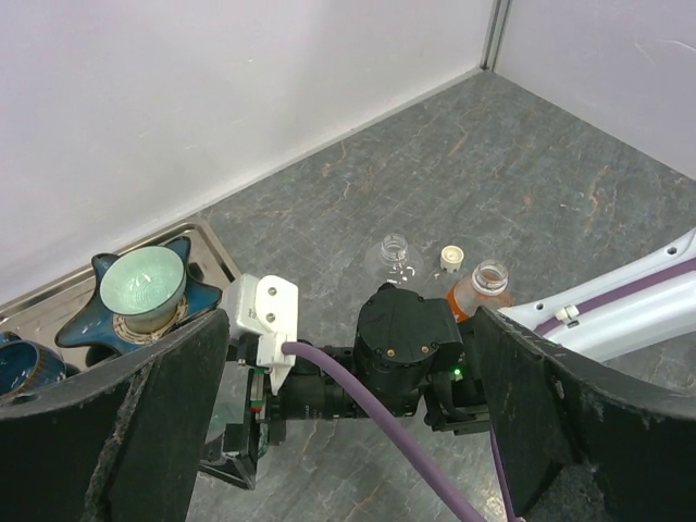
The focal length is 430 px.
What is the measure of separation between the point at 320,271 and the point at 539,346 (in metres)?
0.551

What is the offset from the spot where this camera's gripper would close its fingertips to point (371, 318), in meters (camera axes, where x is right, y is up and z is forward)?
(0.013, -0.017, 0.127)

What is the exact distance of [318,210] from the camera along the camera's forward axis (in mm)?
723

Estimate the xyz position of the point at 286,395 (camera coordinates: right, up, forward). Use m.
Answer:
(-0.050, -0.098, 0.314)

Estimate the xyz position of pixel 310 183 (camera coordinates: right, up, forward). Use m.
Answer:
(-0.079, 0.142, 0.764)

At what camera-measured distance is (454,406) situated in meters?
0.324

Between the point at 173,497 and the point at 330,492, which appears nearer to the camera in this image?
the point at 173,497

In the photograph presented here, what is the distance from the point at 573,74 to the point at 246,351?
90.5 cm

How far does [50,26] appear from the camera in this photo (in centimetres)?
47.7

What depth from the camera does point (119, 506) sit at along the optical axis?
0.266 feet

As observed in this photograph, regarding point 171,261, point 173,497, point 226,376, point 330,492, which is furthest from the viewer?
point 171,261

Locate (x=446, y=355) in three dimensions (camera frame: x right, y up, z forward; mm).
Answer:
(61, -61, 283)

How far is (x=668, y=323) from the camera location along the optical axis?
0.281 metres

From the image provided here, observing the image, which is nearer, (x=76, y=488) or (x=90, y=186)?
(x=76, y=488)

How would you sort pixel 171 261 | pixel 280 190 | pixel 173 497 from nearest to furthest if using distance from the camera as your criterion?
pixel 173 497 → pixel 171 261 → pixel 280 190

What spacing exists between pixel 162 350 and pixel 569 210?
738 mm

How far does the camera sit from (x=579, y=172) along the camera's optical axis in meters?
0.763

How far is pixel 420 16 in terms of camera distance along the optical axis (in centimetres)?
80.4

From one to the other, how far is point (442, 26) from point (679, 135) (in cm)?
48.7

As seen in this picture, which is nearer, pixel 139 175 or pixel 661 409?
pixel 661 409

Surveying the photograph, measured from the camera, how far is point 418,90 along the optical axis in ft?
3.007

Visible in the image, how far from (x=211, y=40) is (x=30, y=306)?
46.9 cm

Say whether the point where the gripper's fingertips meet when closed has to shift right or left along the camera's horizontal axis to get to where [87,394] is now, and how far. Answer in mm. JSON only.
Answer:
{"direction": "left", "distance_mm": 47}

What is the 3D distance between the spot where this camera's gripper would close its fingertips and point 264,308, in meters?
0.126

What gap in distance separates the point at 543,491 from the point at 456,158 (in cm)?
75.3

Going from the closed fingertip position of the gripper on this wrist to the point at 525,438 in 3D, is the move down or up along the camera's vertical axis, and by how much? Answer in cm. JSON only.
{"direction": "down", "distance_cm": 2.5}

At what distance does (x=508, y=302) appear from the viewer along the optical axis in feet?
1.300
